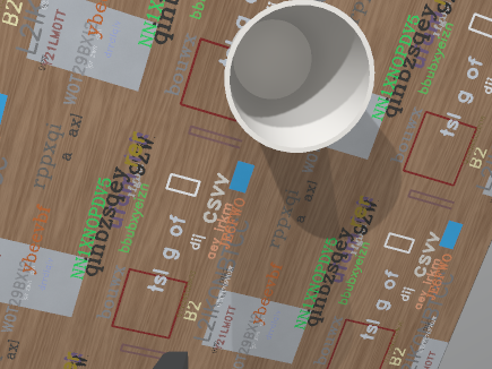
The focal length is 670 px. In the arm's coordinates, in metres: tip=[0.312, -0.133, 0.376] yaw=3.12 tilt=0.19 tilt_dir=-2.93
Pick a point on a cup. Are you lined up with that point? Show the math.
Cup: at (299, 76)
Where the gripper would land: (236, 92)
Offset right in the image ≈ 0.050 m
Offset up in the image ≈ 0.002 m
Image right, in the arm's axes = (cos(yaw), sin(yaw)) = (cos(3.12), sin(3.12)) = (-1.000, 0.022)
Image up, in the arm's axes = (-sin(yaw), cos(yaw)) = (-0.022, -1.000)
Move = offset right × image right + offset up × image up = 0.050 × (-1.000, 0.022) + 0.002 × (-0.022, -1.000) = (-0.050, -0.001) m
New position = tip + move = (0.312, -0.133) + (-0.050, -0.001) = (0.262, -0.134) m
Length of the move = √((-0.050)² + (-0.001)²) = 0.050 m
Lined up (within 0.02 m)? 0.050 ≥ 0.02, so no
